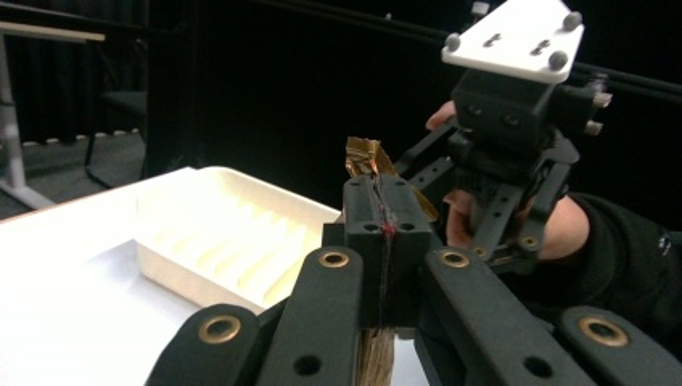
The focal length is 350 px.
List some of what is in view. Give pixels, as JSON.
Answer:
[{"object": "foil", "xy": [364, 156]}]

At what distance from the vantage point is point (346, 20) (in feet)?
2.996

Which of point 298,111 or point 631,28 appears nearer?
point 631,28

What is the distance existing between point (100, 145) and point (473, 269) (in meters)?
2.581

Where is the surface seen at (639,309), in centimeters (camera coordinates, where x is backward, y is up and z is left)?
(-28.9, -9.7, -24.9)

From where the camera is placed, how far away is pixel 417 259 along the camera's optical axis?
3.13 inches

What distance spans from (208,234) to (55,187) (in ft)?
5.742

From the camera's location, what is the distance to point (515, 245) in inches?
6.33

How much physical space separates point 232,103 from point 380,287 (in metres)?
1.199

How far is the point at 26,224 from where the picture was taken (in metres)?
0.404

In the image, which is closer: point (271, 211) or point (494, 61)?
point (494, 61)

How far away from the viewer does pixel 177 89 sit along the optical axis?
1.391 meters

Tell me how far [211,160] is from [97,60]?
1399mm

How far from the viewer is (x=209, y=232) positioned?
376 mm

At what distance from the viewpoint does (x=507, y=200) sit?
0.173m

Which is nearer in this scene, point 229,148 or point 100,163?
point 229,148

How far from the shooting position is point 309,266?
0.229 feet

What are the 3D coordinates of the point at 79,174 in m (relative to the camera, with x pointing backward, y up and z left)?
(-1.796, 0.098, 1.357)
